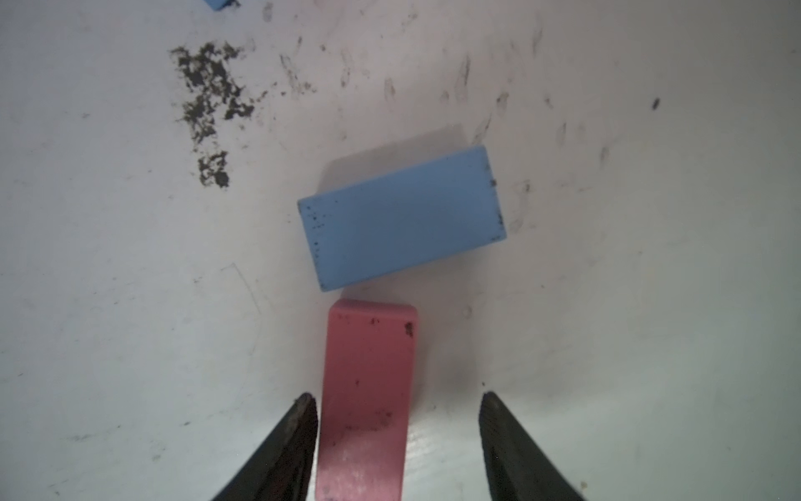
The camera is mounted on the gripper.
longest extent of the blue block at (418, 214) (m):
0.060
